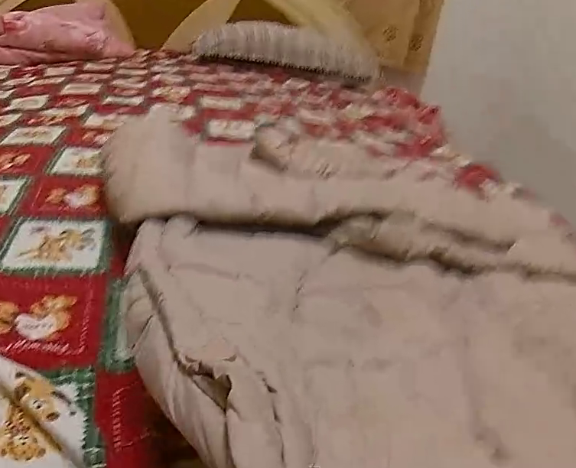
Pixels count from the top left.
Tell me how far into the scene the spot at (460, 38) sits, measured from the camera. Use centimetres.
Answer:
202.8 cm
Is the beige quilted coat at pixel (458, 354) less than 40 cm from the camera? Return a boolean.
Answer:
true
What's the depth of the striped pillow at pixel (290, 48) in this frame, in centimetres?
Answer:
153.3 cm
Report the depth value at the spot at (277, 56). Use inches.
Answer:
59.9 in
